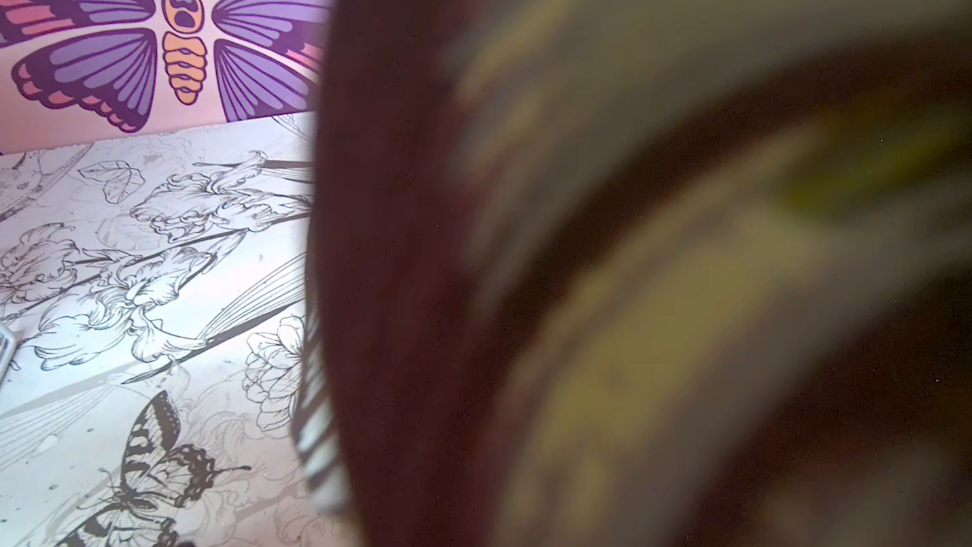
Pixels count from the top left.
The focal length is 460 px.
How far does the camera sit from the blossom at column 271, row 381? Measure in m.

It's 0.22 m away.

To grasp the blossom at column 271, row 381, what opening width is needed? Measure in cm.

Probably around 3 cm.

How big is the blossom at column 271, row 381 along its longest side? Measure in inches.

Around 2 in, longest side.

